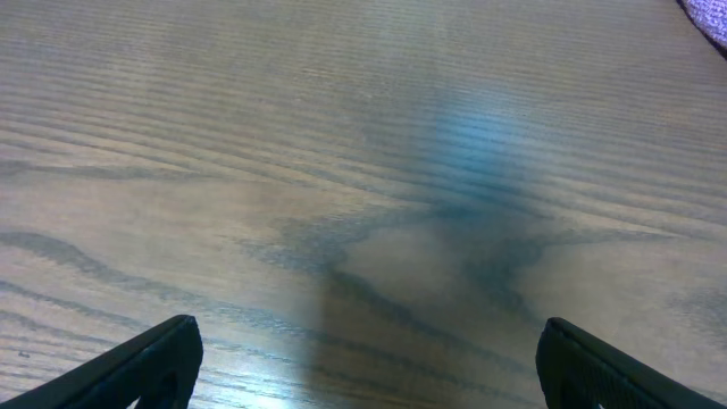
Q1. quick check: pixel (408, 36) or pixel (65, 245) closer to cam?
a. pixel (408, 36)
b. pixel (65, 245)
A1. b

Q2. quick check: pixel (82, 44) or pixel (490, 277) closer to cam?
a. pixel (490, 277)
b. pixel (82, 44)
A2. a

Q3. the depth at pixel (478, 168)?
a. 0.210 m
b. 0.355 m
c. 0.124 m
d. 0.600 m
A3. a

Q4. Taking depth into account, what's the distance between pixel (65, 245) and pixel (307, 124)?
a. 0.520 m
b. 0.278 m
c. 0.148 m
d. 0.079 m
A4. c

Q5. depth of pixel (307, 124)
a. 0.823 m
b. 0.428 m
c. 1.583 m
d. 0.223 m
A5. d

